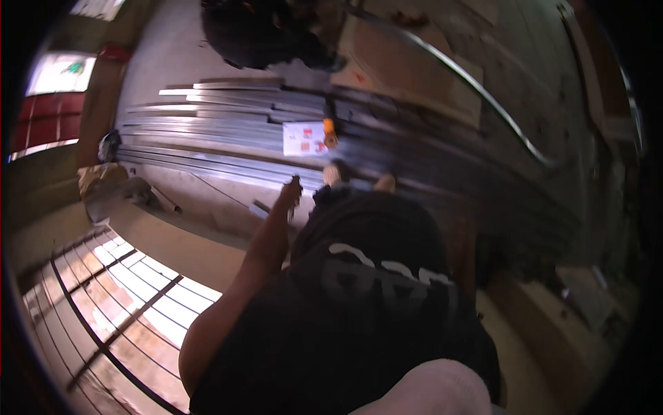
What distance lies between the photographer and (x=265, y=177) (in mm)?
1372

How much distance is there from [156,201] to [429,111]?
2225 mm

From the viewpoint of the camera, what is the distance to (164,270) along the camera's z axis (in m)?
0.877

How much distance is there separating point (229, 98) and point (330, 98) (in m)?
0.703

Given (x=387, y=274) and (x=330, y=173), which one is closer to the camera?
(x=387, y=274)

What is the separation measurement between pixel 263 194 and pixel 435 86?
133.6 cm

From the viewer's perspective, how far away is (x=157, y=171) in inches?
51.60

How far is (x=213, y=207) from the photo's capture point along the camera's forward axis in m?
1.430

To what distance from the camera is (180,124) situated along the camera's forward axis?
1.268 metres

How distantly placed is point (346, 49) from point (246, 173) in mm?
1082

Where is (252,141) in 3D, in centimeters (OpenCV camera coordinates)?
(-52.4, -43.4, 131.3)

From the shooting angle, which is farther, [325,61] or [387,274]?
[325,61]

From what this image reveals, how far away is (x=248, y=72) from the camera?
3.654ft

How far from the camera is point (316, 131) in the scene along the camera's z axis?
124.5 cm

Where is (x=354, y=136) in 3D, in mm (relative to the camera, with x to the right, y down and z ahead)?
(146, -437, 1275)

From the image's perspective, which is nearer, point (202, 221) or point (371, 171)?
point (371, 171)

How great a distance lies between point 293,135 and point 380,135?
1.799ft

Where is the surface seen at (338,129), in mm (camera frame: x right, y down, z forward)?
(49, -485, 1276)

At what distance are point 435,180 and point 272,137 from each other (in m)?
1.093

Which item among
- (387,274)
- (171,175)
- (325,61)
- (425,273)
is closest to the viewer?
(387,274)

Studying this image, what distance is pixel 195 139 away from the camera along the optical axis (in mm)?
1280

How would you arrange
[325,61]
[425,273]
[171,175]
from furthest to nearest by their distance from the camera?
[171,175] > [325,61] > [425,273]

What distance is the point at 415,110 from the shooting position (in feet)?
3.917
